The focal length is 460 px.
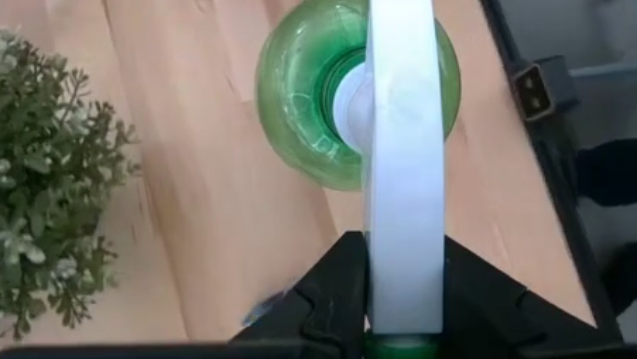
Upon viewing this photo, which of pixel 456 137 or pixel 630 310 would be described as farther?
pixel 630 310

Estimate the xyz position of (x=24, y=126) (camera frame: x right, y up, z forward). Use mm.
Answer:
(-145, 26, 238)

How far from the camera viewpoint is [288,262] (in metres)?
0.386

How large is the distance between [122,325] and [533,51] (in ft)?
4.390

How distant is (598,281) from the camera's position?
0.395 meters

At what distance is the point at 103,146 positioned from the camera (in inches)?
10.64

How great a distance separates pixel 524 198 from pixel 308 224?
0.197 metres

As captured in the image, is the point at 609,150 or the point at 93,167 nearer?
the point at 93,167

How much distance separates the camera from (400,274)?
8.6 centimetres

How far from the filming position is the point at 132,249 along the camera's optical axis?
0.383 metres

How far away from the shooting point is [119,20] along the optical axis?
1.354 ft

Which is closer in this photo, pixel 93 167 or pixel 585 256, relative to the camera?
pixel 93 167

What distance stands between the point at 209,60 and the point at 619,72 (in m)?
1.261

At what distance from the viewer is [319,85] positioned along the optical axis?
167 millimetres

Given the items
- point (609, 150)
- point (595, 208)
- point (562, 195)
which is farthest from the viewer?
point (595, 208)

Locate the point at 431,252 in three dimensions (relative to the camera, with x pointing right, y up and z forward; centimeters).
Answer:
(2.2, -1.4, 8.7)

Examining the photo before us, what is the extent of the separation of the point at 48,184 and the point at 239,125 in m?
0.181

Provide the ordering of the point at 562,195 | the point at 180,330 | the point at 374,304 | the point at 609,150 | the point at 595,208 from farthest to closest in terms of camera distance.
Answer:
1. the point at 595,208
2. the point at 609,150
3. the point at 562,195
4. the point at 180,330
5. the point at 374,304

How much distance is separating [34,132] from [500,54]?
37.8 centimetres

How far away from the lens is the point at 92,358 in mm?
38

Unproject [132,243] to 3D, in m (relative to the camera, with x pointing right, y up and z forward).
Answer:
(-0.150, -0.052, 0.384)

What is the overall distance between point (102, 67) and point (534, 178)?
0.395 metres

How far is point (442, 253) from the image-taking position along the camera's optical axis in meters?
0.087
